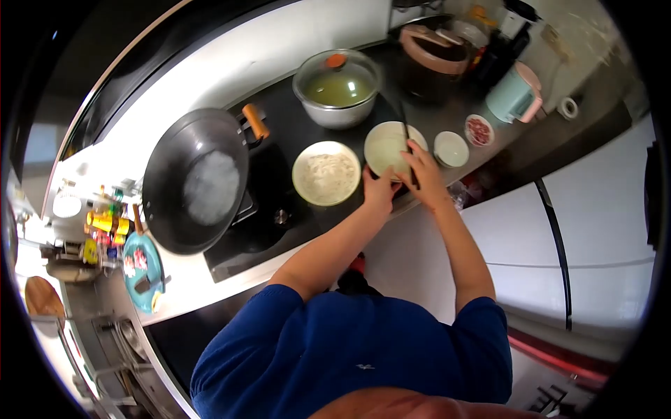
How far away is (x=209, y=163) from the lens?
55.8 centimetres

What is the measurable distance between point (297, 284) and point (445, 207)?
1.060ft

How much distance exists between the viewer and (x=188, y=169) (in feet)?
1.816

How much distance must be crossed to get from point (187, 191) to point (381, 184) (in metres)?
0.553

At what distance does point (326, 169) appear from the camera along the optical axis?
1.656 ft

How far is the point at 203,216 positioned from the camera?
1.731ft

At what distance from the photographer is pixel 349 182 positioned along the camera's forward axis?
494 millimetres

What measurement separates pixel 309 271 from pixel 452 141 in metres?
0.527

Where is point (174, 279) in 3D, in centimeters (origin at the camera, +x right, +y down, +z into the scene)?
(-59.9, 31.2, 59.6)

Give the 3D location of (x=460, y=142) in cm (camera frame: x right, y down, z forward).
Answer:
(37.8, -16.2, 54.4)

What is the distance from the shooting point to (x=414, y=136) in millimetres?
477

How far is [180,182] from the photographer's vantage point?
52.0 centimetres

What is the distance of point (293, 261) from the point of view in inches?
14.20

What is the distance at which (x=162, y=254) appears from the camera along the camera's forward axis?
1.981 feet

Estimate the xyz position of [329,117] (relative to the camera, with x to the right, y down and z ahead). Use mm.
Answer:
(-11, -196, 505)
